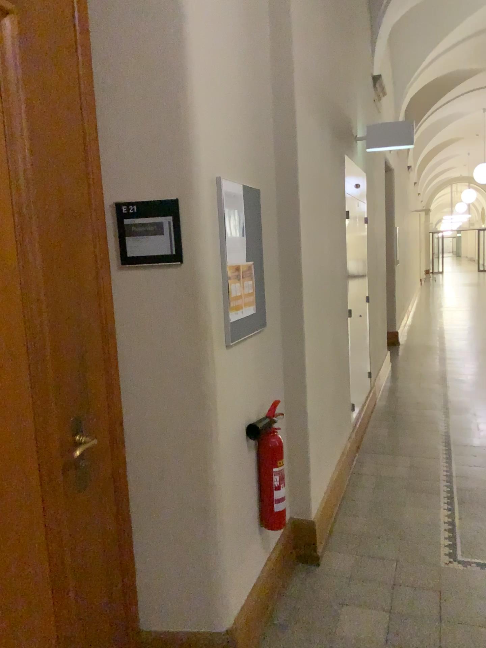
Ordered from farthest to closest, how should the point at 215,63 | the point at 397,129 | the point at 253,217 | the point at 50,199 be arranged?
the point at 397,129 → the point at 253,217 → the point at 215,63 → the point at 50,199

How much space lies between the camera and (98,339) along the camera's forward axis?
178cm

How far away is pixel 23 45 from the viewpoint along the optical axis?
4.70 ft

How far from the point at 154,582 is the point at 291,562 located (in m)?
0.93

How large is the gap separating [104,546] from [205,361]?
2.26ft

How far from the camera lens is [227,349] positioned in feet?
6.70

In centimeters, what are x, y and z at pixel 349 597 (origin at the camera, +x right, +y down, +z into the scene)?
(48, 125, 239)

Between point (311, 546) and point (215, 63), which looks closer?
point (215, 63)

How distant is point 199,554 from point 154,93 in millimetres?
1563

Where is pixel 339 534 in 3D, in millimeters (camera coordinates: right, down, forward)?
(528, 1180, 2916)

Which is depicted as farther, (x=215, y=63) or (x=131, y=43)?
(x=215, y=63)

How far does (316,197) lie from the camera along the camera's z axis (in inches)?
117

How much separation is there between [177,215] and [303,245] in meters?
1.09

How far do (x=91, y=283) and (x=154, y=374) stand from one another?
0.37m

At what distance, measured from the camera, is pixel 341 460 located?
11.3ft

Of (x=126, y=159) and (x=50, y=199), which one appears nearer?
(x=50, y=199)

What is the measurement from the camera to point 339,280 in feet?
11.4

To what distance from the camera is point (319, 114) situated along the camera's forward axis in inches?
123

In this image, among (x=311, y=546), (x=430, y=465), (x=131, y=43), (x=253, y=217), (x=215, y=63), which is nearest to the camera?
(x=131, y=43)

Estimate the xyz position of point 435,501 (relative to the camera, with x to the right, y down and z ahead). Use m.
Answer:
(1.15, 1.10, 3.20)

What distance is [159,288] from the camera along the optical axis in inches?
70.4

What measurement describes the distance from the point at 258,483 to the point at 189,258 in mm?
1009

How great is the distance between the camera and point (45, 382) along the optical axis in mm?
1479
